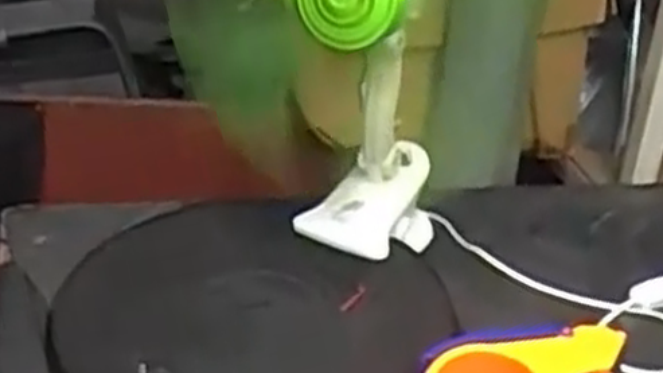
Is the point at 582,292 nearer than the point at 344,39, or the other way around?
the point at 344,39

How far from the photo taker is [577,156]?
160.3 centimetres

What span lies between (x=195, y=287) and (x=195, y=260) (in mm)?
27

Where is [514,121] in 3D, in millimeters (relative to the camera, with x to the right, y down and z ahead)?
(245, -87, 1370)

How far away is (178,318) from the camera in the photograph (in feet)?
2.516

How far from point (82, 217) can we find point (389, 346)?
281 millimetres

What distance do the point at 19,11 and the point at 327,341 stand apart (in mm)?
986

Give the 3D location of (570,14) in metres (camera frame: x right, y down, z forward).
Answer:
(0.331, -0.239, 1.411)

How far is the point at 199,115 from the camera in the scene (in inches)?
63.09

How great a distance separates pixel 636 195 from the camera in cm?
104.5

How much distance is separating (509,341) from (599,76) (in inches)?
53.41

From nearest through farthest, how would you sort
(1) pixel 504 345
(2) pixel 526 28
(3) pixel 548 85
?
(1) pixel 504 345
(2) pixel 526 28
(3) pixel 548 85

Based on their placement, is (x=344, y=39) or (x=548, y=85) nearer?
(x=344, y=39)

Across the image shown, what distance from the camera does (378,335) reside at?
75.0 centimetres

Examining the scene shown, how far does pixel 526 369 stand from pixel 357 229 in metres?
0.220

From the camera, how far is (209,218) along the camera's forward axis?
0.847 metres

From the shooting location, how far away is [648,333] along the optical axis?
2.679 ft

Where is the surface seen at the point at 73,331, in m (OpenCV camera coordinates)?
(-0.178, 0.101, 0.736)

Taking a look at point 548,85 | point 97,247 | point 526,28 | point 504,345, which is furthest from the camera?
point 548,85

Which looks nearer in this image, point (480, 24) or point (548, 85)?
point (480, 24)

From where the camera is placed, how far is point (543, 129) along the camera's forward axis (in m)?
1.521

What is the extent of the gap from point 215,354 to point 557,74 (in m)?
0.898

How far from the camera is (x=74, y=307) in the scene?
76.2 cm
